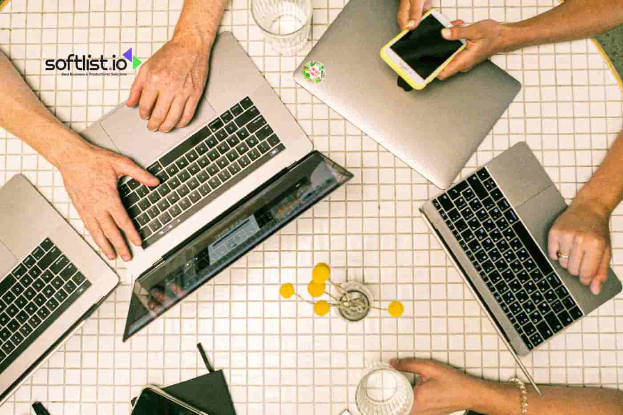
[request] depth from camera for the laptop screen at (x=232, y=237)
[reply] Around 82.4 cm.
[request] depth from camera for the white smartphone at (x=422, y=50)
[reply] Around 89.4 cm.
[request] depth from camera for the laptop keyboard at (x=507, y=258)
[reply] Around 91.2 cm.
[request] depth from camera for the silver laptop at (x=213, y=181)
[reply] Around 91.6 cm.
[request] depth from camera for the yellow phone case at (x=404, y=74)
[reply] Around 89.6 cm.
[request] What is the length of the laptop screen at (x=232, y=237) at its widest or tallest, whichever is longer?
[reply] 35.3 cm end to end.
